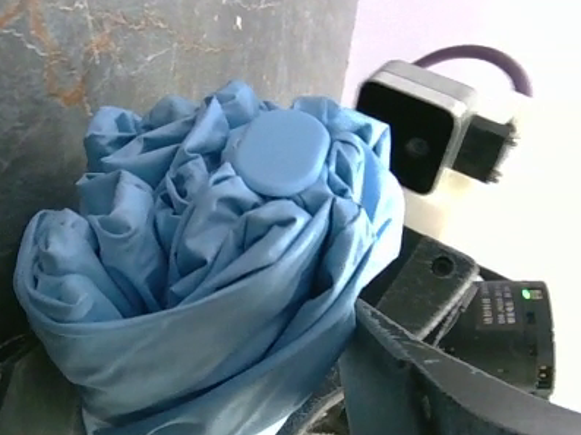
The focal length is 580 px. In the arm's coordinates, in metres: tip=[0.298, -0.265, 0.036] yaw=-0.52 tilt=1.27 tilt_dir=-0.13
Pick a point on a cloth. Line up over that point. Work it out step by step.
Cloth: pixel (190, 299)
Where the gripper would land: (90, 294)
Error right in the picture ≈ -0.040 m (as if seen from straight overhead; perspective puts the point's pixel right of the landing spot)
Error up in the picture ≈ 0.034 m
Picture right, in the arm's axes = (cos(yaw), sin(yaw)) = (cos(-0.52), sin(-0.52)) = (0.868, -0.497)
Picture up, in the arm's axes = (-sin(yaw), cos(yaw)) = (0.497, 0.868)
Move = error right × picture right + error up × picture up = -0.040 × (0.868, -0.497) + 0.034 × (0.497, 0.868) = (-0.018, 0.049) m
Goal = tip + move = (0.298, -0.265) + (-0.018, 0.049) = (0.280, -0.216) m
Length of the move = √((-0.018)² + 0.049²) = 0.052 m
Lined up before the move (within 0.02 m)? 0.052 ≥ 0.02, so no
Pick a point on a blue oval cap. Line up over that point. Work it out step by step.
Blue oval cap: pixel (281, 153)
Where the gripper would land: (90, 294)
Error right in the picture ≈ -0.019 m (as if seen from straight overhead; perspective puts the point's pixel right of the landing spot)
Error up in the picture ≈ 0.054 m
Picture right, in the arm's axes = (cos(yaw), sin(yaw)) = (cos(-0.52), sin(-0.52)) = (0.868, -0.497)
Picture up, in the arm's axes = (-sin(yaw), cos(yaw)) = (0.497, 0.868)
Move = error right × picture right + error up × picture up = -0.019 × (0.868, -0.497) + 0.054 × (0.497, 0.868) = (0.010, 0.056) m
Goal = tip + move = (0.298, -0.265) + (0.010, 0.056) = (0.308, -0.209) m
Length of the move = √(0.010² + 0.056²) = 0.057 m
Lined up before the move (within 0.02 m)? 0.057 ≥ 0.02, so no
